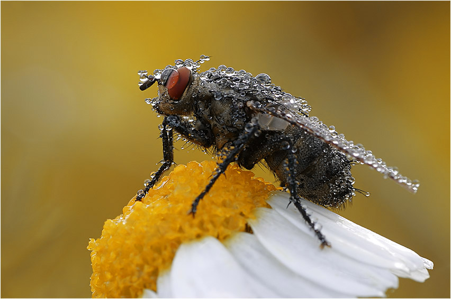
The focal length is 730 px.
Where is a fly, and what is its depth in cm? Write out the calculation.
Position in the image: (258, 133)
Opposite edges: (140, 82), (413, 192)
Size in the image = √((413 − 140)² + (192 − 82)²) = 294 px
Physical size ≈ 1.0 cm
Depth = focal length × physical size ÷ size in the image = 730 × 1.0 ÷ 294 = 2.5 cm
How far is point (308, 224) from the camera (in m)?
0.023
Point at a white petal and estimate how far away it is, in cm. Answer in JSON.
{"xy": [357, 240], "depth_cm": 2.3}
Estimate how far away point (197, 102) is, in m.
0.026
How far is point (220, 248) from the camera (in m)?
0.021
